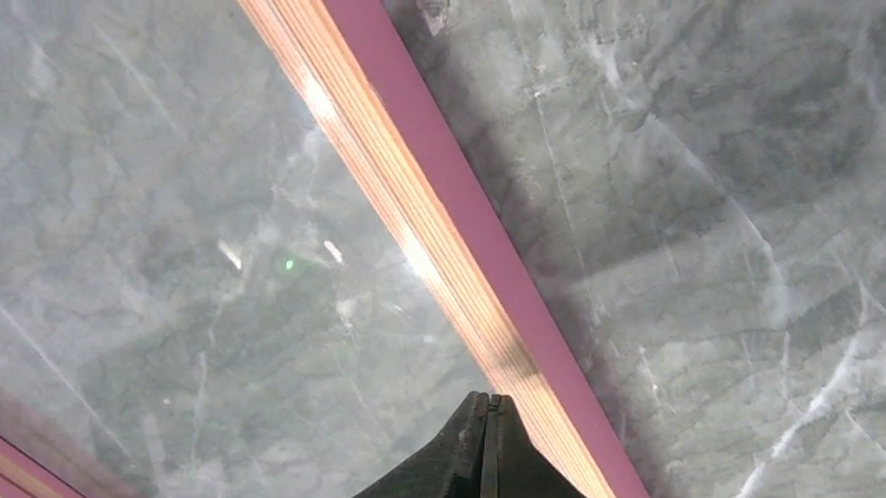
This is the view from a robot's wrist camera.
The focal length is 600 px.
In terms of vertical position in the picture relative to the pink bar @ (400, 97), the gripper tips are further down.
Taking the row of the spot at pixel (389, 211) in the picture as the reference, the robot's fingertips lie below it.
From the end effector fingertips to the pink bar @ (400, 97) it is 7.3 centimetres.
